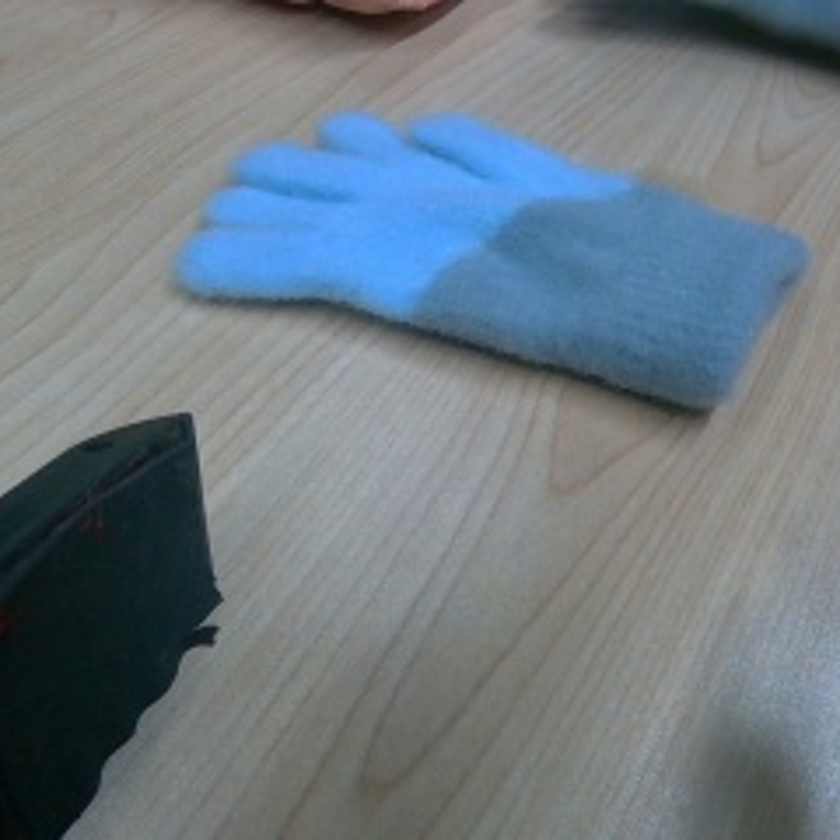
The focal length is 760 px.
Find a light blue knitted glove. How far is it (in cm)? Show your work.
Pixel: (439, 225)
Endpoints: (236, 184), (775, 307)
Size in the image = sqrt((775 - 236)^2 + (307 - 184)^2) = 553 px
Real size: about 13.0 cm
Distance from the camera = focal length * real size / size in the image = 760 * 13.0 / 553 = 17.9 cm
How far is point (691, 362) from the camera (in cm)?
14.5
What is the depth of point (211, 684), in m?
0.12
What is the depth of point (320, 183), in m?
0.18
